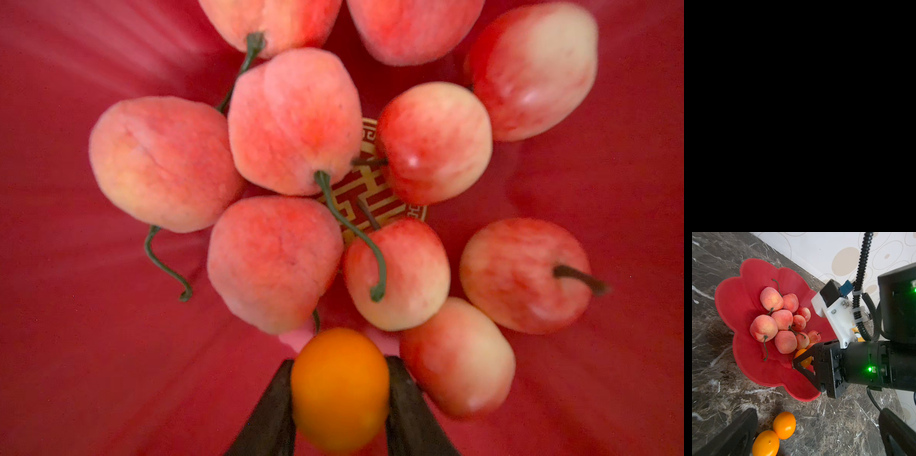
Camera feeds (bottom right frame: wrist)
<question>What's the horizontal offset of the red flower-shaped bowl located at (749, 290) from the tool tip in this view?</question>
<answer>115 mm to the left</answer>
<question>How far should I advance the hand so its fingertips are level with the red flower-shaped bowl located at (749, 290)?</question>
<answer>163 mm</answer>
